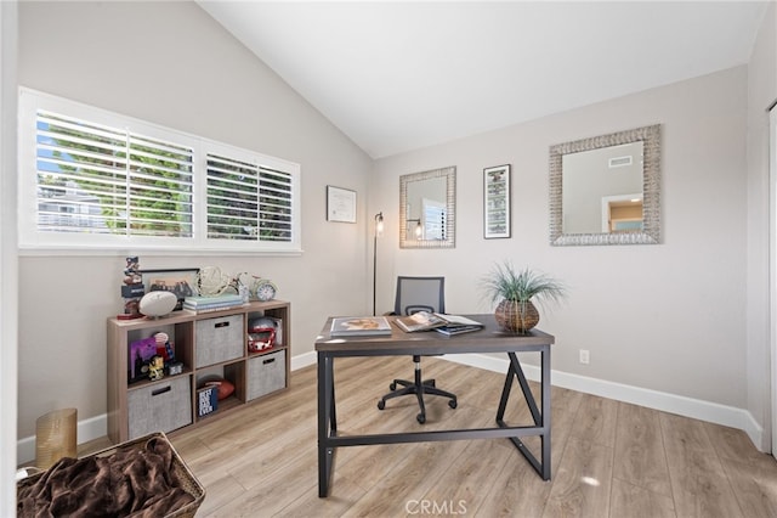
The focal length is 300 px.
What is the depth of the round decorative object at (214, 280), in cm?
235.2
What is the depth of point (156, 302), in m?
1.938
